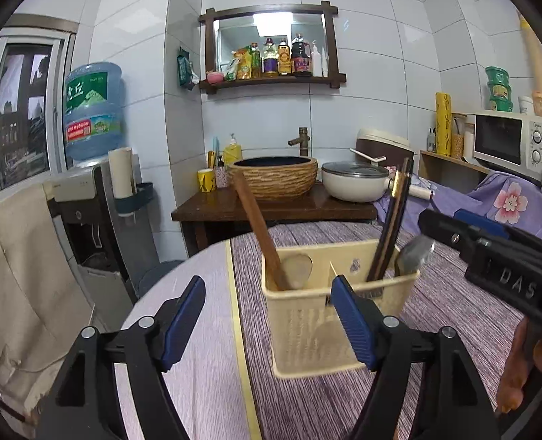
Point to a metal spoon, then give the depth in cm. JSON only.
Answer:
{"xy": [414, 254], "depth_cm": 17.7}

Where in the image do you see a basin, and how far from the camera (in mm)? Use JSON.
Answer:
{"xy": [275, 176], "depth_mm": 773}

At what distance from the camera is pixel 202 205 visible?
88.6 cm

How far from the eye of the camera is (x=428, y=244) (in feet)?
0.55

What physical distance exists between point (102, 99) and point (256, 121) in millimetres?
790

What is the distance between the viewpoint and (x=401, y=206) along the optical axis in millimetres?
210

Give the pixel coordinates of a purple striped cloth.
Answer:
[339,410]

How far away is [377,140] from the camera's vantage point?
87.3cm

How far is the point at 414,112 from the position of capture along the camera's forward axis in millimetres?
997

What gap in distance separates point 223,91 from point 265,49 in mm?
336

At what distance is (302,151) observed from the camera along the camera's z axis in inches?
42.32

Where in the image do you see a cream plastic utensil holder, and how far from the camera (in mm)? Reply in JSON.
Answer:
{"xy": [303, 325], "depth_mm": 176}

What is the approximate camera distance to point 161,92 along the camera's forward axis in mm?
689

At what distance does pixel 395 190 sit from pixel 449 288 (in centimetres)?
29.9

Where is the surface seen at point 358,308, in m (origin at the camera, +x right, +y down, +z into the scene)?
(0.039, 0.039, 0.086)

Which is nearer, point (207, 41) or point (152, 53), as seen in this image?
point (152, 53)

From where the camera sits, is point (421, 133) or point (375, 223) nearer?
point (375, 223)

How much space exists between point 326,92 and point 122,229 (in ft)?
3.87

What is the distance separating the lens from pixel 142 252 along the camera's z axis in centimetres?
84.7

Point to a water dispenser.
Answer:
(89, 190)

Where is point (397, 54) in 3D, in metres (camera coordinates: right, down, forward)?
(0.757, -0.992, 0.857)

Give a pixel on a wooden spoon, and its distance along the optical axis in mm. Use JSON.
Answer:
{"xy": [255, 226], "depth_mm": 202}

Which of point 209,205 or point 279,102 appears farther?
point 279,102
